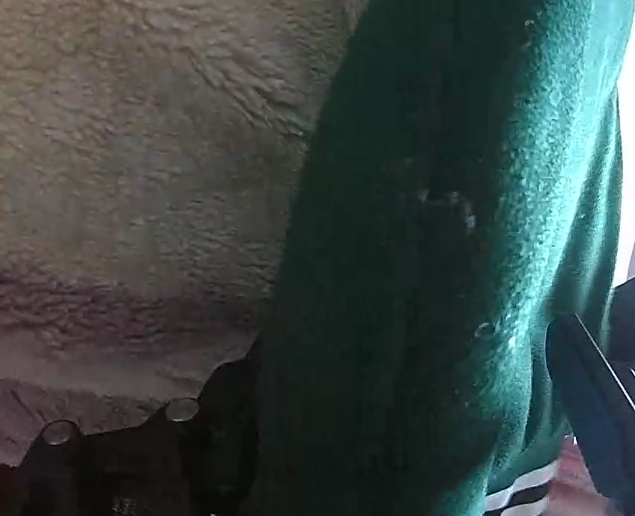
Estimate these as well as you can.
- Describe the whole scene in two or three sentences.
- A piece of green fabric with a black-and-white striped edge fills much of the view, with bright light falling on its right side. Behind it on the left is a pale, fuzzy, fleece-like material in shadow. Dark mechanical-looking parts show at the lower left and right edges.
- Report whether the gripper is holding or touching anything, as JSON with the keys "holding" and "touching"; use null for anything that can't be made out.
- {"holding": null, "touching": "green fabric, apparently, beside the dark part at the right"}
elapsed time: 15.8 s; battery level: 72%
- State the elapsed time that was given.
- 15.8 s
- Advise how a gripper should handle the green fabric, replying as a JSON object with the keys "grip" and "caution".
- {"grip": "pinch a fold of the cloth gently between the jaws", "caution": "lift slowly so the soft fabric doesn't snag or stretch"}
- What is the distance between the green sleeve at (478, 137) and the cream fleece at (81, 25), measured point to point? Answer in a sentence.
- The direct distance between the green sleeve at (478, 137) and the cream fleece at (81, 25) works out to 0.094 meters.
